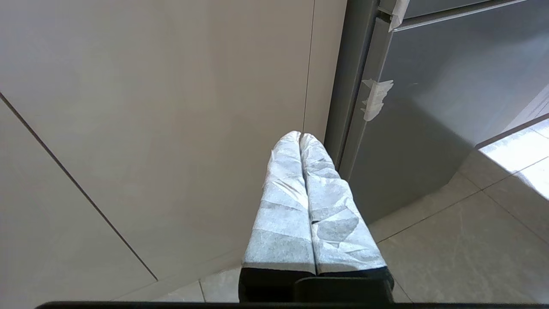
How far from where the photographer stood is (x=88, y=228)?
578 mm

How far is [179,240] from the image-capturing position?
761 millimetres

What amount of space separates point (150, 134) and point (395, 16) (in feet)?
1.508

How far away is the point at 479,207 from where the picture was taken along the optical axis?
3.973 feet

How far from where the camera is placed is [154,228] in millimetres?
678

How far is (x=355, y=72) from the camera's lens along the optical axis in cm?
58.8

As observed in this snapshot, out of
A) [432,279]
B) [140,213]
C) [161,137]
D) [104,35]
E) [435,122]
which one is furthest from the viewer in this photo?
[432,279]

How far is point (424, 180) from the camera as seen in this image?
3.525 feet

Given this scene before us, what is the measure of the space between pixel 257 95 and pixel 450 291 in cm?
97.9

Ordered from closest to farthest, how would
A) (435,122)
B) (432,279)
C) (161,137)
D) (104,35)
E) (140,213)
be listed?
(104,35)
(161,137)
(140,213)
(435,122)
(432,279)

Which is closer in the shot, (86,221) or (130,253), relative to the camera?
(86,221)

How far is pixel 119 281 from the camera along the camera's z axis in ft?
2.530

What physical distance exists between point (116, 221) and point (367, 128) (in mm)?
589

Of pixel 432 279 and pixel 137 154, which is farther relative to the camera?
pixel 432 279

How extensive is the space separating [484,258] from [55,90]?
4.484 feet

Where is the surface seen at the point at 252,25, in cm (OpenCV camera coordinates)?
(-3.5, -20.9, 44.2)

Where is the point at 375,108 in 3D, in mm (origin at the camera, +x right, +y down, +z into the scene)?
(214, -105, 599)

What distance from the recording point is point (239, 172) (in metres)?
0.676

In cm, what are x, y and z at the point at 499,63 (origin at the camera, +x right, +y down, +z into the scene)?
(57.6, -24.3, 71.9)

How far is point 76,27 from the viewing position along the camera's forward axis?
0.343m

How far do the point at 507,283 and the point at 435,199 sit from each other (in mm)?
375

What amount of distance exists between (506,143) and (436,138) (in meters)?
0.970

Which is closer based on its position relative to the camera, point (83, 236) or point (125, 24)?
point (125, 24)
